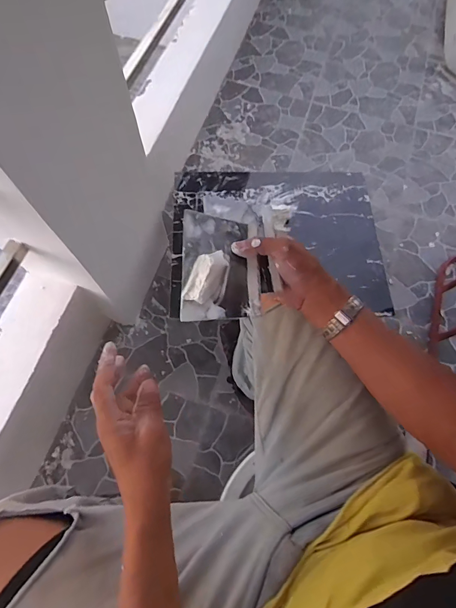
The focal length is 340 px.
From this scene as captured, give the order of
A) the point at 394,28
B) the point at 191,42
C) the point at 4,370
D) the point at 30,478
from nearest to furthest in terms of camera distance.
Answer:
the point at 4,370 < the point at 30,478 < the point at 191,42 < the point at 394,28

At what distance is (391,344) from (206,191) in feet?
2.205

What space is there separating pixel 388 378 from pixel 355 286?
449 millimetres

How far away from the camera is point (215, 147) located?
1.201 metres

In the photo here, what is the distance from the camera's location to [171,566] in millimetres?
330

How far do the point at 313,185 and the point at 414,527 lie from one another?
0.798 meters

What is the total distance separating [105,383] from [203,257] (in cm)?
17.6

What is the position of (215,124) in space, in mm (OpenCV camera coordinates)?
(-45, -657, 1235)

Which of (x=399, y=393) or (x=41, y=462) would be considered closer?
(x=399, y=393)

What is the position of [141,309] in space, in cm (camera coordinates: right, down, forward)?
(-24.8, 1.5, 96.4)

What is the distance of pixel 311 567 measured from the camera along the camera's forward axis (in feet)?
1.147

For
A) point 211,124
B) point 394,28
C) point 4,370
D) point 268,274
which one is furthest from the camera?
point 394,28

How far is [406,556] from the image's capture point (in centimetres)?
32.0

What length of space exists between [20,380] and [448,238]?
121.5 cm

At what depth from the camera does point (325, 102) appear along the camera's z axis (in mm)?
1264

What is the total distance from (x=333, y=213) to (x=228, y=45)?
2.906ft

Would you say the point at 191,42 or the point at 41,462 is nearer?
the point at 41,462

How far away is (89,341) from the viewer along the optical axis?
2.882 feet

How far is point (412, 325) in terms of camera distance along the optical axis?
0.967 meters

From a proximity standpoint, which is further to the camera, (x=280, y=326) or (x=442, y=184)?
(x=442, y=184)

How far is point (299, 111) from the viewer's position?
1.269 metres

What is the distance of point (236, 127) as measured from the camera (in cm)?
123.7

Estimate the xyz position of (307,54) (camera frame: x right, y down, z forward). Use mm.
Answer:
(323, -1017, 1372)
